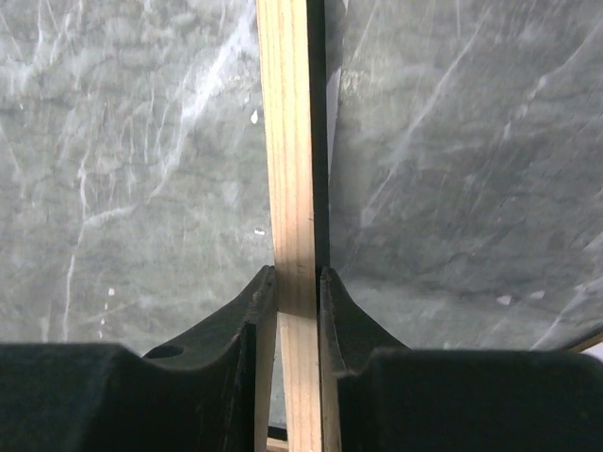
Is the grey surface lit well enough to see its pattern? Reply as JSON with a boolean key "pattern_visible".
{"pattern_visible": true}
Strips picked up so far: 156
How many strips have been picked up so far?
156 strips
How far back from the lens is the spot seen at (290, 141)? A rough figure will do. Tell me briefly.
About 13 cm.
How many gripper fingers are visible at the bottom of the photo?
Two fingers
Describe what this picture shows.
A black two-fingered gripper is closed around a long strip with a light wood-grain face and a dark side, above a grey marbled surface with pale veins.
Compute the depth of the surface at (220, 85) in camera coordinates. A rough figure will do. Tell me briefly.
15 cm from the camera.
